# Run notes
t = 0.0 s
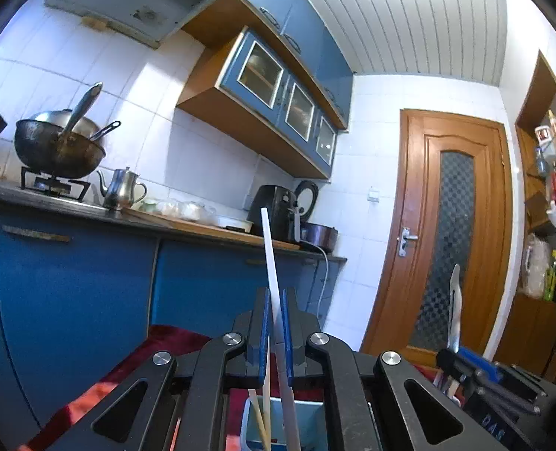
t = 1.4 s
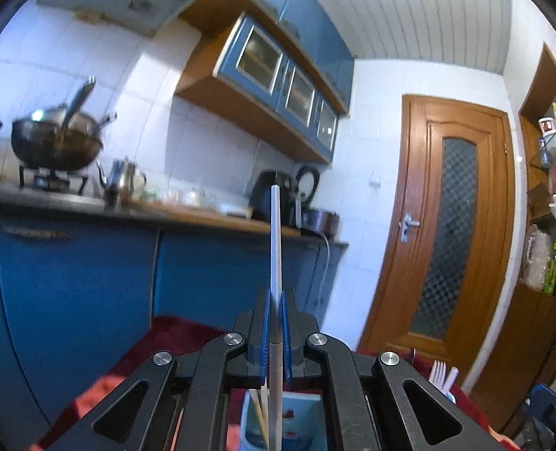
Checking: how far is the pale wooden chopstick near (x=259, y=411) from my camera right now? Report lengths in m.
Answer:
0.12 metres
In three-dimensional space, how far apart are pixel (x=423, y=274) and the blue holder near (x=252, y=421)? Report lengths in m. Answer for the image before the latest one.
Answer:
1.39 metres
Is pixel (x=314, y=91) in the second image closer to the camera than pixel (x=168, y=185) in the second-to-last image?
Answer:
No
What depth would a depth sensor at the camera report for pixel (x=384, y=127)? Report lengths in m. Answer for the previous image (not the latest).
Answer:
1.46 metres
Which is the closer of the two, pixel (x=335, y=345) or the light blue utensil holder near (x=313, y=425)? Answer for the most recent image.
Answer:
Pixel (x=335, y=345)
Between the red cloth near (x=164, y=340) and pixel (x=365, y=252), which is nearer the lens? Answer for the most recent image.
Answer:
The red cloth near (x=164, y=340)
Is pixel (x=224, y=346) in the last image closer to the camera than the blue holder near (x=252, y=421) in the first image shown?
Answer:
Yes
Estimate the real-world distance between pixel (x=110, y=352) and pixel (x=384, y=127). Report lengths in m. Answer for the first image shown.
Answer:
1.89 metres
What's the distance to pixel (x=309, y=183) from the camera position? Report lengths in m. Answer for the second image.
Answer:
1.56 metres
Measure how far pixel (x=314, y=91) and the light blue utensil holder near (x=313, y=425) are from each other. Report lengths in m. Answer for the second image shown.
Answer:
1.50 metres
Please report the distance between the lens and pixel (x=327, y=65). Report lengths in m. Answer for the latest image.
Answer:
1.17 metres
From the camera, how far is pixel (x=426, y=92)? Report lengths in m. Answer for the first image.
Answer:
1.29 metres
